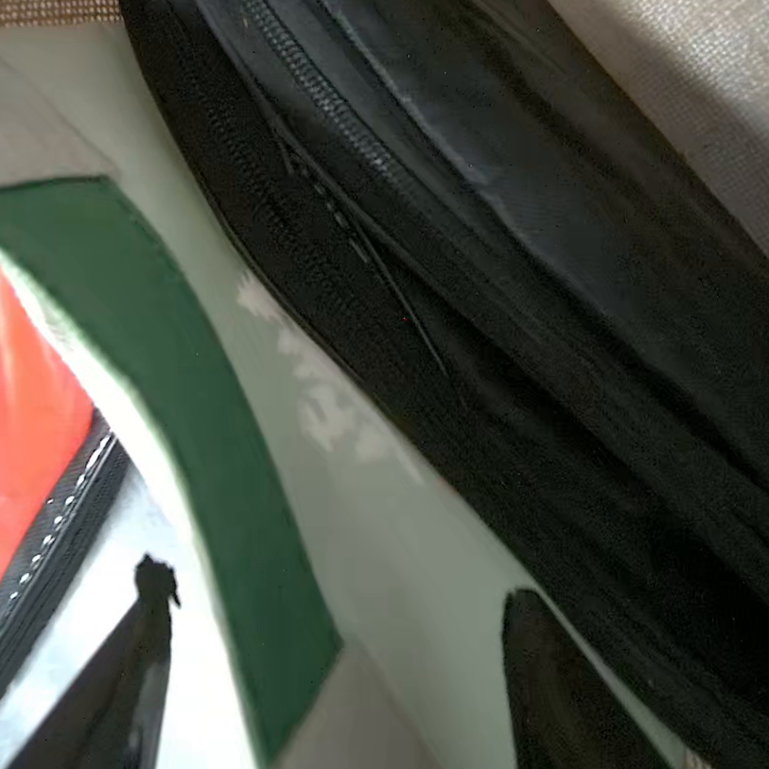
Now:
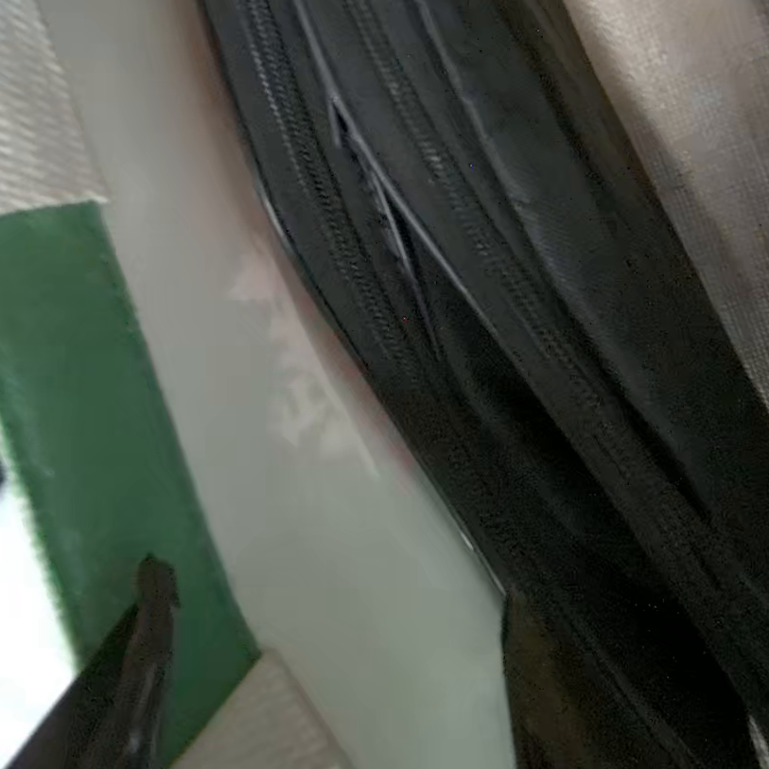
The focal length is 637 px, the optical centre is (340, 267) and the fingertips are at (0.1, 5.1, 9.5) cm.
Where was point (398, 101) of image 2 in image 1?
[333, 116]
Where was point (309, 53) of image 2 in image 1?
[249, 94]
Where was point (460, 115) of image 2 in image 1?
[399, 115]
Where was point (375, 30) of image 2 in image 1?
[299, 56]
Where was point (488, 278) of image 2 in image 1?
[453, 266]
